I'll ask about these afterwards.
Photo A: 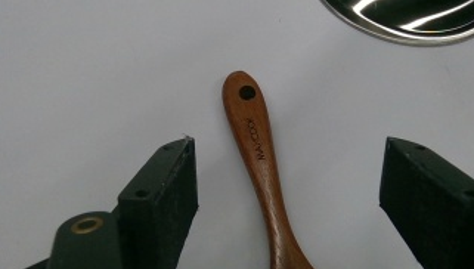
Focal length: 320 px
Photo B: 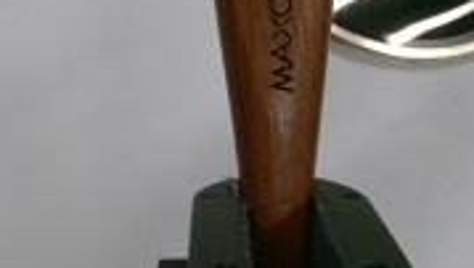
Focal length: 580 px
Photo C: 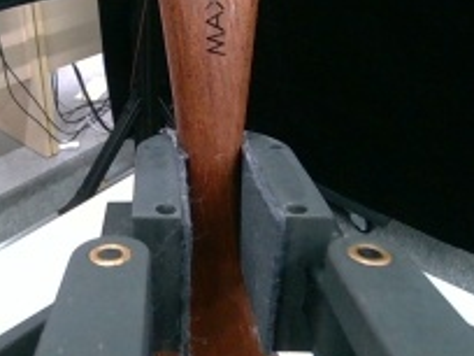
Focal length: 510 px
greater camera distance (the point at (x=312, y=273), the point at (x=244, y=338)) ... The point at (x=244, y=338)
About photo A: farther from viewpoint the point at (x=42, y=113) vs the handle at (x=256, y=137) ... The point at (x=42, y=113)
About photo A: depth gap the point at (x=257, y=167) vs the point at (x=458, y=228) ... 0.096 metres
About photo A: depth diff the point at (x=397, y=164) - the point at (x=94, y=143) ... -0.092 metres
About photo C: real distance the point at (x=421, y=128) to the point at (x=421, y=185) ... 0.146 metres
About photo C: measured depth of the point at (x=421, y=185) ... 1.271 metres
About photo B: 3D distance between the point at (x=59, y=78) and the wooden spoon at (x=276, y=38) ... 0.179 metres
